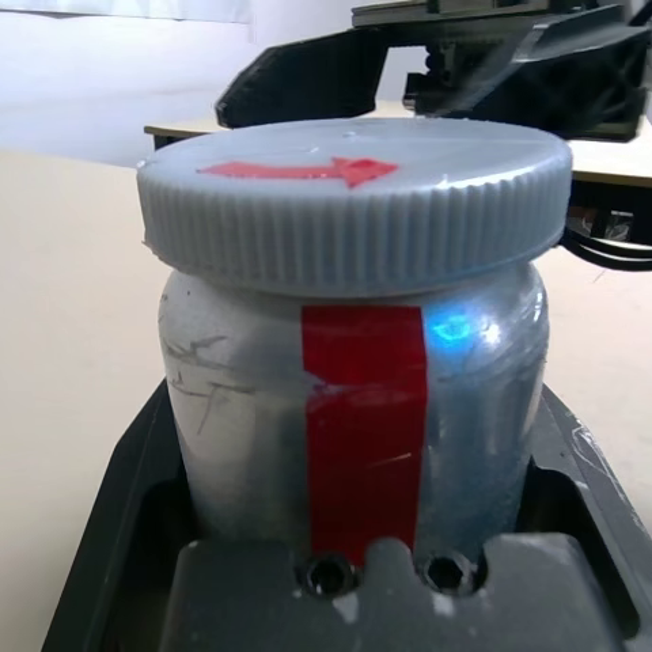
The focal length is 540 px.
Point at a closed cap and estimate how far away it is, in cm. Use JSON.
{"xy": [353, 204], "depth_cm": 5.8}
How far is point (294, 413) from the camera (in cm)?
6.9
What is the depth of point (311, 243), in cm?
6.0
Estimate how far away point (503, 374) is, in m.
0.070
